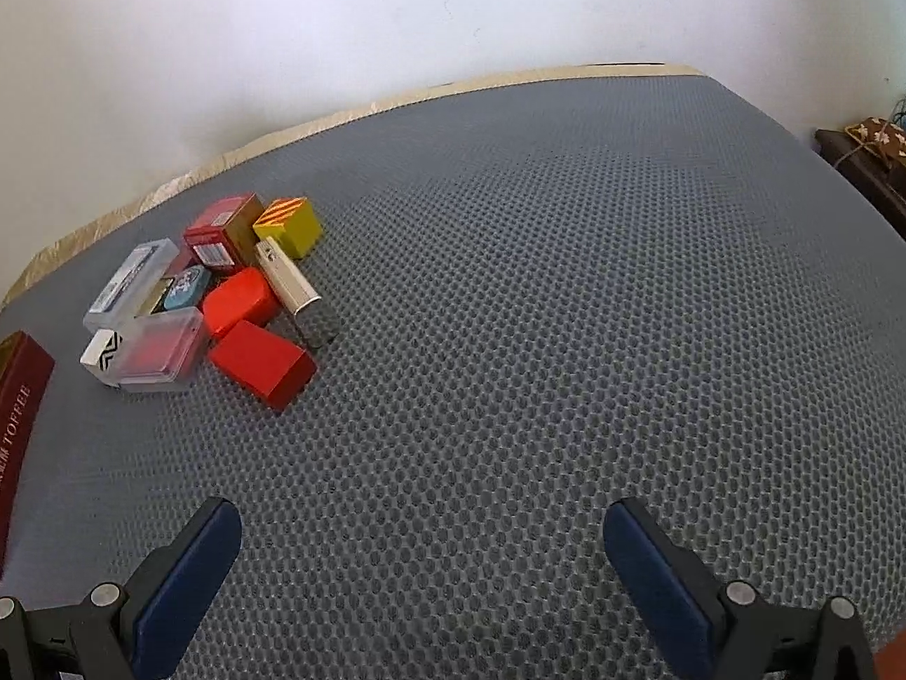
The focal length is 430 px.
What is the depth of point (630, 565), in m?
0.093
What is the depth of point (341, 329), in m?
0.244
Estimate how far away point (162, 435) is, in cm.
23.4
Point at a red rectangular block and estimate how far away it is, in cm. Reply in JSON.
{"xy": [266, 363], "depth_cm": 21.6}
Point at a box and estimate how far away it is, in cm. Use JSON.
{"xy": [223, 240], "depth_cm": 26.5}
